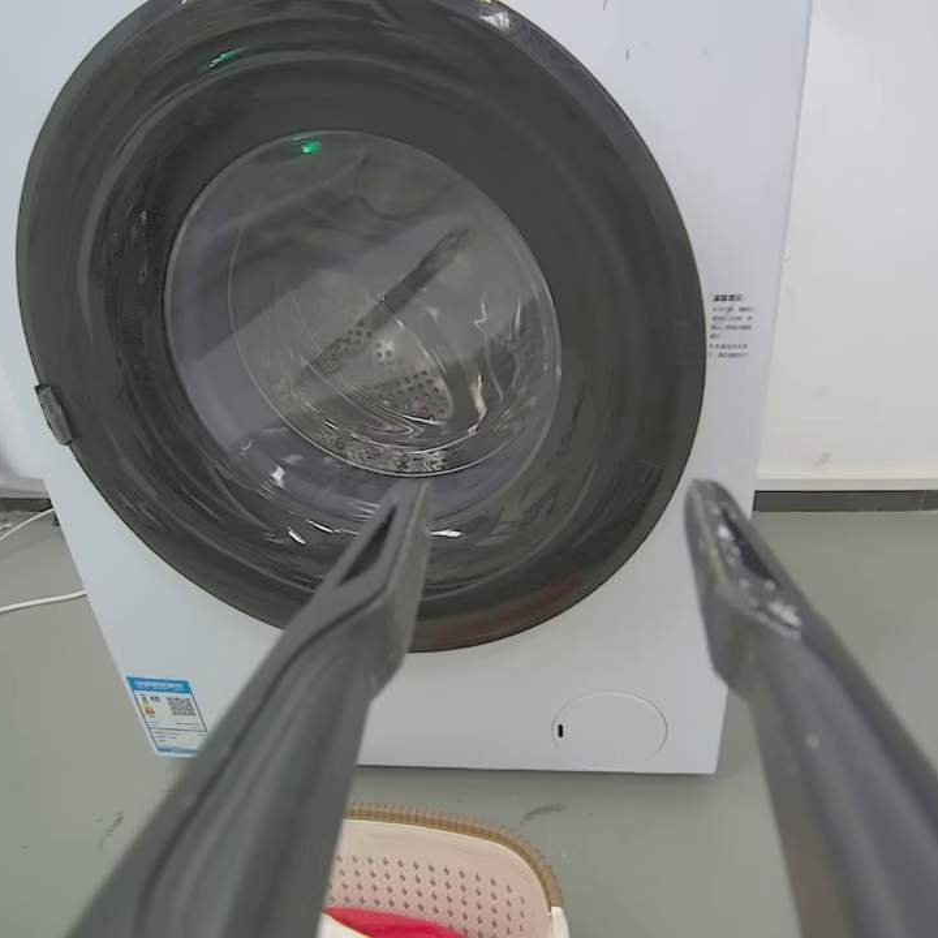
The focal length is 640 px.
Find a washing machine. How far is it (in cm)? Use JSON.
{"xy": [369, 232], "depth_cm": 46.6}
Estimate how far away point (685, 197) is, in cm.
42.0
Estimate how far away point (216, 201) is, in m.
0.445
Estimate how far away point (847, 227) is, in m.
0.949
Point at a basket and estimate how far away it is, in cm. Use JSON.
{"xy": [438, 868], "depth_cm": 51.6}
